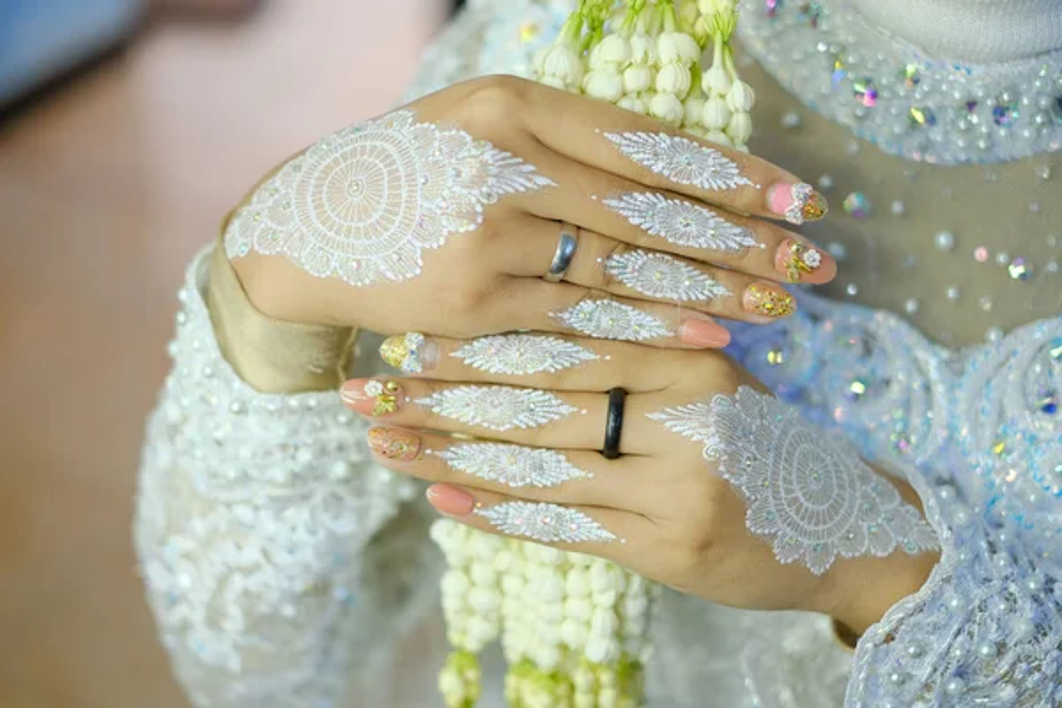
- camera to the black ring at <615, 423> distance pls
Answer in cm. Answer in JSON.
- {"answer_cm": 51.4}
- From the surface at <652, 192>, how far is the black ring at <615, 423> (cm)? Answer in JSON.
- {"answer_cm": 6.8}
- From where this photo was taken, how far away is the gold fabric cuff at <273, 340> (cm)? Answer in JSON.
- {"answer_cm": 53.4}
